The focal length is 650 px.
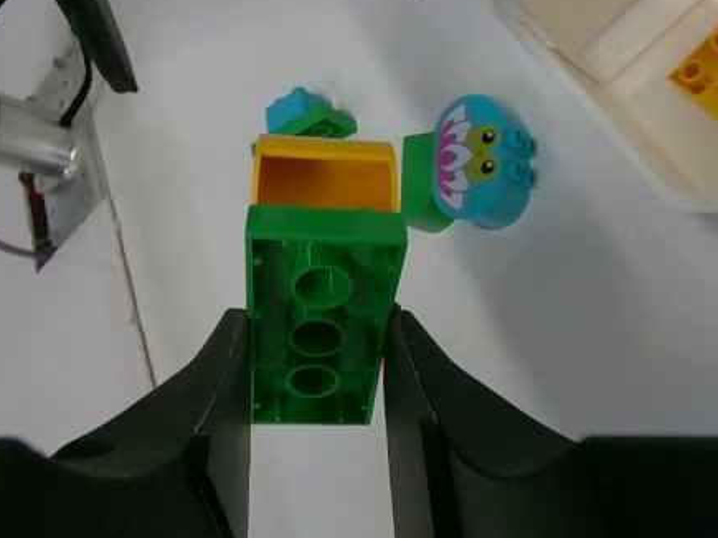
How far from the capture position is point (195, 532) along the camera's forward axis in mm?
70

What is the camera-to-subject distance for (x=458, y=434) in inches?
3.20

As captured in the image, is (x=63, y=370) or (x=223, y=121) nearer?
(x=223, y=121)

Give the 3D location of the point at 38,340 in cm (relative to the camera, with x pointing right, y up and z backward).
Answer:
(-30.6, -6.9, -61.1)

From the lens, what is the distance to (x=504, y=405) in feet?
0.308

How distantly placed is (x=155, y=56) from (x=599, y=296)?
43.8 cm

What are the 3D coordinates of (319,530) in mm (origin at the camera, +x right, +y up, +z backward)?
(-23, -152, -384)

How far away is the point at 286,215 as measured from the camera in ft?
0.418

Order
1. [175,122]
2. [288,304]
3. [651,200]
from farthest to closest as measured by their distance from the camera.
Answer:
[175,122], [651,200], [288,304]

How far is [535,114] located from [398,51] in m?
0.104

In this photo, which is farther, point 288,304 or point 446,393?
point 288,304

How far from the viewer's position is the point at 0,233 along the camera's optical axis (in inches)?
27.27

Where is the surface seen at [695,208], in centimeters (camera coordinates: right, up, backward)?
(10.2, 1.8, -20.0)

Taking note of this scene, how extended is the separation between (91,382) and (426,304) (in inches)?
13.01

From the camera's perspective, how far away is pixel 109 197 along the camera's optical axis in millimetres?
573

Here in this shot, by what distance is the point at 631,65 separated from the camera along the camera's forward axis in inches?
11.90

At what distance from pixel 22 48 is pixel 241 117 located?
414 mm

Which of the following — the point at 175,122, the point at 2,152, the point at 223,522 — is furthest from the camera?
the point at 2,152

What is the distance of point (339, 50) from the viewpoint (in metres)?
0.423

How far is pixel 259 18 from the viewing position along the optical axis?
47.7 centimetres

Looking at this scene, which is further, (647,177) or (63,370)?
(63,370)

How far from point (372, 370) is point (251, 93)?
367 millimetres

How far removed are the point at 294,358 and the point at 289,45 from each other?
1.170 ft
